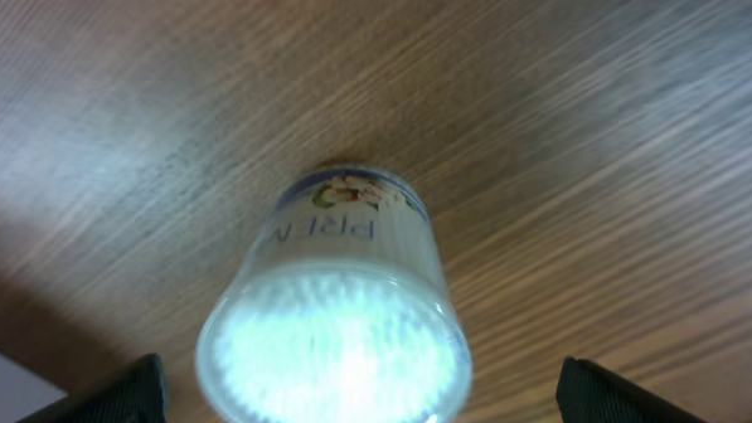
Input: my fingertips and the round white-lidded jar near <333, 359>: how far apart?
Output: 2.1 cm.
